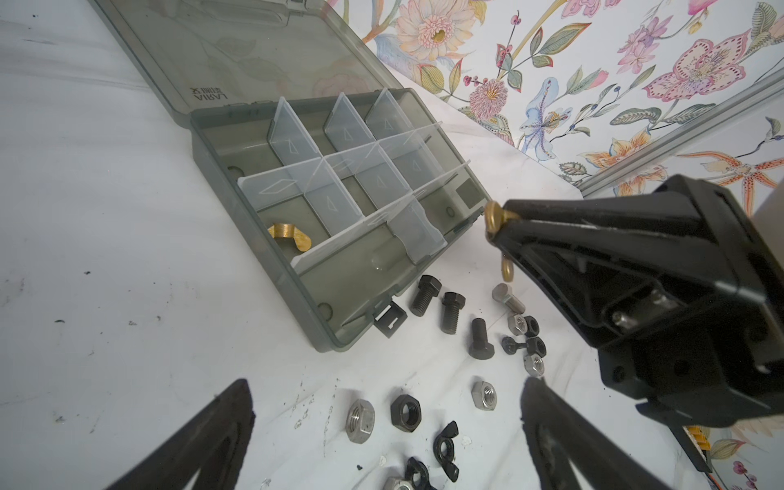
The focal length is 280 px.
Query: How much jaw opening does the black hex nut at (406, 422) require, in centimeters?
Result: Somewhere near 2.7 centimeters.
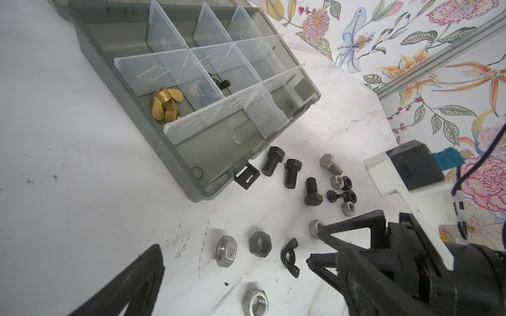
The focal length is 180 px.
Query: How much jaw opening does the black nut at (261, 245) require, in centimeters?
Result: Somewhere near 2.6 centimeters.
